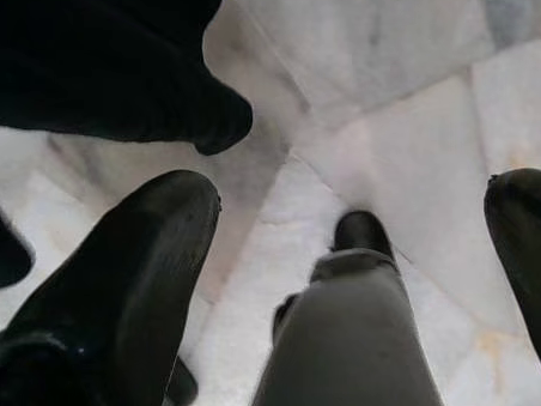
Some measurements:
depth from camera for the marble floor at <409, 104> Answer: 559 mm.
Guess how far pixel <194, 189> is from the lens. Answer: 95 mm.
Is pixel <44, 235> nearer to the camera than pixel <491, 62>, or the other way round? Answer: Pixel <491, 62>.
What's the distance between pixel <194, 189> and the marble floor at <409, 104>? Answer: 511 mm.
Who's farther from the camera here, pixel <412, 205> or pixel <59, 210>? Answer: Pixel <59, 210>.
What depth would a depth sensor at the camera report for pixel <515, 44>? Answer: 529 mm.
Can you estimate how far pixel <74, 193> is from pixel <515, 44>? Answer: 573 mm.
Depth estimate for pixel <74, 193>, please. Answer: 650 mm.
